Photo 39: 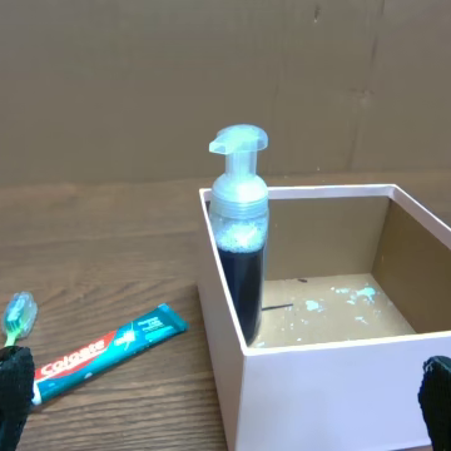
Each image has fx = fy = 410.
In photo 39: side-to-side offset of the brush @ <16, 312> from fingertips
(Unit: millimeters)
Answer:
166 to the left
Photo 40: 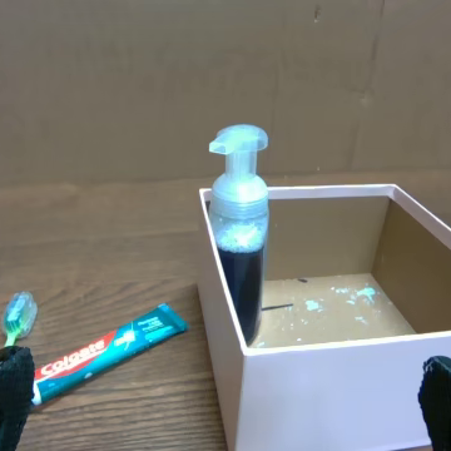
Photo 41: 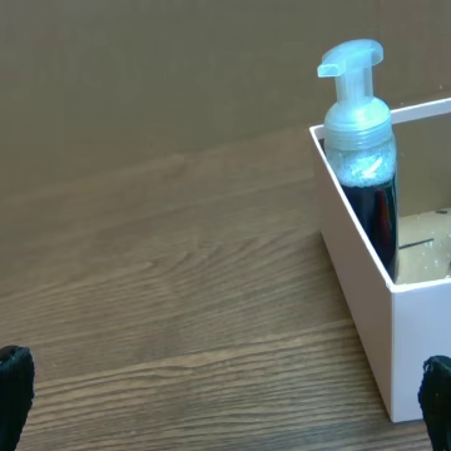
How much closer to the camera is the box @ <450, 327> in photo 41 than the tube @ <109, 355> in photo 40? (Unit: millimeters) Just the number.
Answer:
119
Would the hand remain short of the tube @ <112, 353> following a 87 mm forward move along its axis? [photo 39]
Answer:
Yep
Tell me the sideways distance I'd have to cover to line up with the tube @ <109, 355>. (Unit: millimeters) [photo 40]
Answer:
84 to the left
